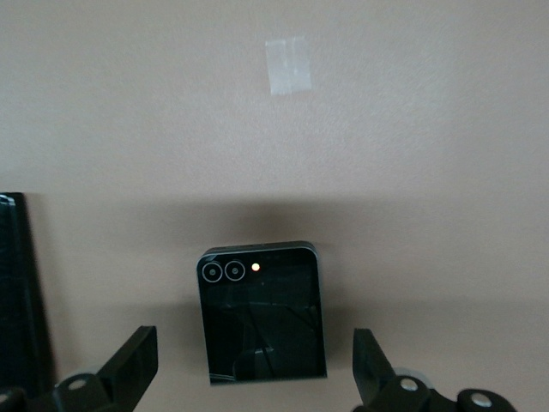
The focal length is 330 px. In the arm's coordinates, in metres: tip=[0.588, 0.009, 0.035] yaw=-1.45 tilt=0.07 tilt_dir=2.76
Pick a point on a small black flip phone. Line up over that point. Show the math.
Small black flip phone: pixel (262, 313)
Spot straight below the gripper: (260, 315)
Gap right in the picture ≈ 0.001 m
Gap up in the picture ≈ 0.001 m
Picture right, in the arm's axes = (cos(yaw), sin(yaw)) = (cos(-1.45), sin(-1.45)) = (0.121, -0.993)
Picture up, in the arm's axes = (-sin(yaw), cos(yaw)) = (0.993, 0.121)
Move = gap right × picture right + gap up × picture up = 0.001 × (0.121, -0.993) + 0.001 × (0.993, 0.121) = (0.001, -0.001) m
Target = tip + move = (0.588, 0.009) + (0.001, -0.001) = (0.589, 0.008) m
Distance to move = √(0.001² + (-0.001)²) = 0.001 m
Lined up already (within 0.02 m)? 0.001 < 0.02, so yes
